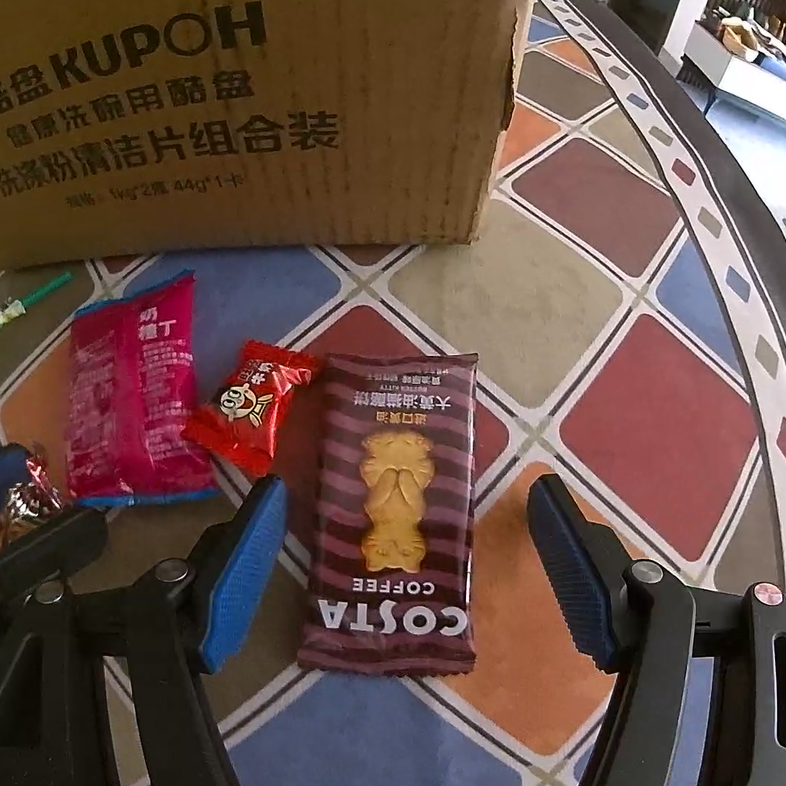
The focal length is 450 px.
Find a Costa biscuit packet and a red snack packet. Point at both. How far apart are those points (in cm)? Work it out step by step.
Costa biscuit packet: pixel (392, 553), depth ≈ 10.7 cm
Red snack packet: pixel (241, 421), depth ≈ 11.5 cm
Gap across the image ≈ 5.2 cm
Depth gap = 11.5 - 10.7 = 0.8 cm
Total distance = √(gap across the image² + depth gap²) = √(5.2² + 0.8²) = 5.3 cm
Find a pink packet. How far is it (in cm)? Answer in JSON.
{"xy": [131, 398], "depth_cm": 11.6}
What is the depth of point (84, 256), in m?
0.151
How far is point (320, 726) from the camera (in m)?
0.092
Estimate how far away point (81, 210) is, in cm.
12.7
